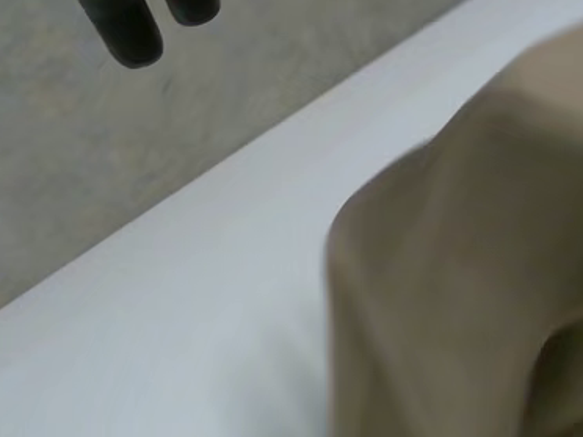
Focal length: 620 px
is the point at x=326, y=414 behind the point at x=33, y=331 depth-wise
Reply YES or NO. NO
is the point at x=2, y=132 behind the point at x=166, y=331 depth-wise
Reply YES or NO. YES
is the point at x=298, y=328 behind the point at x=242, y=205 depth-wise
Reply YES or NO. NO
